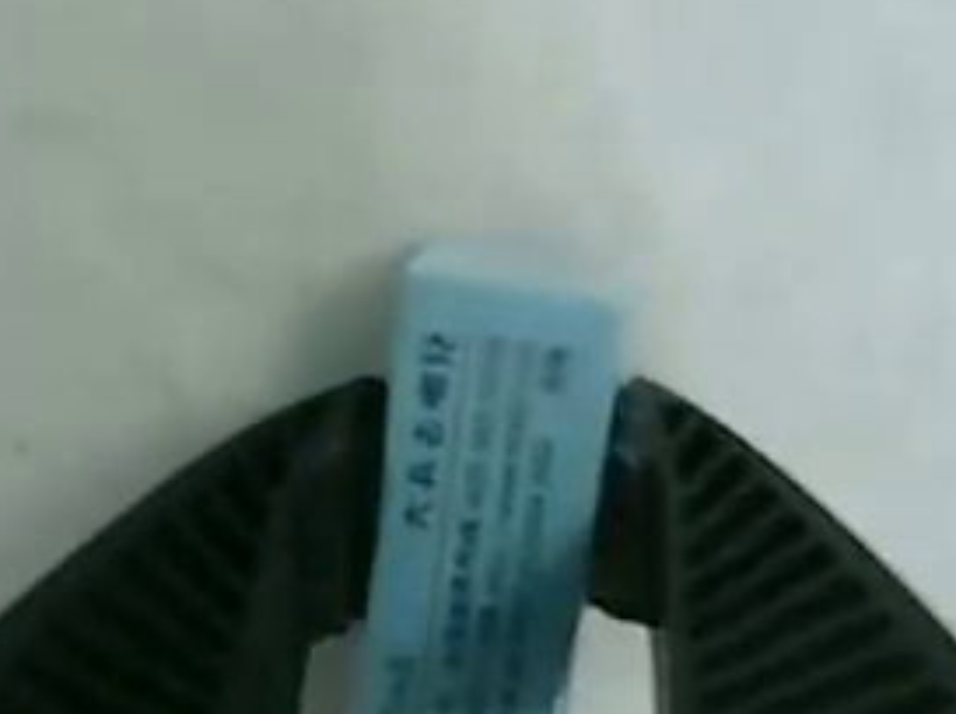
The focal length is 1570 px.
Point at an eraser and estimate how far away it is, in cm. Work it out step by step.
Pixel: (467, 624)
Opposite edges: (364, 640), (569, 666)
Span in the image = √((569 - 364)² + (666 - 640)²) = 207 px
Real span ≈ 1.6 cm
Distance from the camera = focal length · real span / span in the image = 1570 · 1.6 / 207 = 12.1 cm
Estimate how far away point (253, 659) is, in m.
0.10
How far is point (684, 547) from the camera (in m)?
0.11
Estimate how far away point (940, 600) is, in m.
0.15
